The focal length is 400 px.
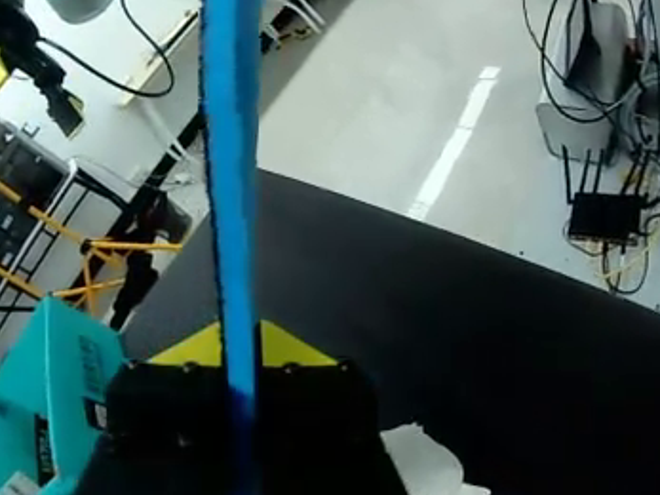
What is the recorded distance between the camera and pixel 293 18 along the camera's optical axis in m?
3.06

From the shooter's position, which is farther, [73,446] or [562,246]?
[562,246]

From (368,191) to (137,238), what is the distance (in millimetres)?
1734

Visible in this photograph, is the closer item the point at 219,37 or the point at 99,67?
the point at 219,37

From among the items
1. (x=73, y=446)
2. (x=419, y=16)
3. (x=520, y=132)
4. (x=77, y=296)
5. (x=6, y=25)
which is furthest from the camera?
(x=77, y=296)

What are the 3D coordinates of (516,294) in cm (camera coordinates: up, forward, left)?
(-4.4, 31.3, -15.9)

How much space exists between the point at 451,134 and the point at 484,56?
0.46m

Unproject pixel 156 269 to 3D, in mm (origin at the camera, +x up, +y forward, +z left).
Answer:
(-161, 2386, 1087)

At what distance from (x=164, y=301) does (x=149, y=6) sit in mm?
2786

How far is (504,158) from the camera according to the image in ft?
4.18

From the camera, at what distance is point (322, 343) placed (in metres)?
0.41

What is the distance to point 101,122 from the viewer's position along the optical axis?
2.52m

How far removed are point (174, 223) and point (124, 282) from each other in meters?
0.50

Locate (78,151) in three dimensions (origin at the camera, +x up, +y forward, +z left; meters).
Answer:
(0.682, 2.496, 1.852)

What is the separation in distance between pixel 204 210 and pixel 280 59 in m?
1.38

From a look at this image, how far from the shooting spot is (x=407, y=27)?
2.04 m

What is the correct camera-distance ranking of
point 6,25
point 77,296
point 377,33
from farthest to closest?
point 77,296, point 377,33, point 6,25

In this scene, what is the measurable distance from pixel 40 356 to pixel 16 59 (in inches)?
22.85

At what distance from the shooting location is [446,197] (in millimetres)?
1368

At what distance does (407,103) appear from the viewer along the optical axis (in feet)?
5.72

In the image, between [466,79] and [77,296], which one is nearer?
[466,79]

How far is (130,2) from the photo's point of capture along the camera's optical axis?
2.29 m

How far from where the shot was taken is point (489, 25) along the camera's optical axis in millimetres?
1632
